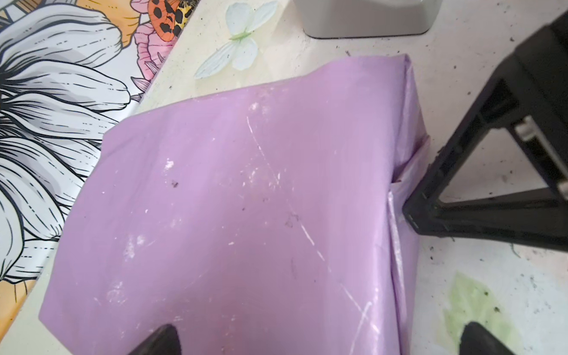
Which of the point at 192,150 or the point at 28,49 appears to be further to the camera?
the point at 28,49

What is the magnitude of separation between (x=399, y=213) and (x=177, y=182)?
0.126 m

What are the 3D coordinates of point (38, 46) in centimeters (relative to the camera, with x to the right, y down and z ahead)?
(-25.3, -12.8, 33.9)

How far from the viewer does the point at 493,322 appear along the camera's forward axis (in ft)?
0.419

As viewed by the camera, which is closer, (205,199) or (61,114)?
(205,199)

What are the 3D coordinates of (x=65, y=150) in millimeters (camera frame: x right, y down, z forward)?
(-252, -30, 376)

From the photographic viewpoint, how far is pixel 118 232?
189 mm

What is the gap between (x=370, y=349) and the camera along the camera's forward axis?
9.4 cm

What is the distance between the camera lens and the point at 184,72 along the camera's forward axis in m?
0.361

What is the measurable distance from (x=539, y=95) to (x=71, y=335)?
0.802 feet

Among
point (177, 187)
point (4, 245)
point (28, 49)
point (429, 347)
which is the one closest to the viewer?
point (429, 347)

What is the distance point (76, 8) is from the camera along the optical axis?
0.355 meters

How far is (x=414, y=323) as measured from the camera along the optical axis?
0.478ft

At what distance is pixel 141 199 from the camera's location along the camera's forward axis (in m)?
0.189

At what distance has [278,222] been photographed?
132 mm

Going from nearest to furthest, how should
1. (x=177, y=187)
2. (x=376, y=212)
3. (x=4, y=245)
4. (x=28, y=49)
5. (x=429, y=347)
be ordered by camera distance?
(x=376, y=212) < (x=429, y=347) < (x=177, y=187) < (x=28, y=49) < (x=4, y=245)

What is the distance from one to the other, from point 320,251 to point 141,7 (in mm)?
420

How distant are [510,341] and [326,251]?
9.9cm

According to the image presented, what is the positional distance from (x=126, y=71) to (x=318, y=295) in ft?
1.325

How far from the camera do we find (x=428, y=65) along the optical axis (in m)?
0.197

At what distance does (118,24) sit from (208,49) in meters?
0.125

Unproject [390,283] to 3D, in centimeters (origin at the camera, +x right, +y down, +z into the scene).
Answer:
(3.9, 3.6, 10.1)

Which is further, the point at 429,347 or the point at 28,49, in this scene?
the point at 28,49
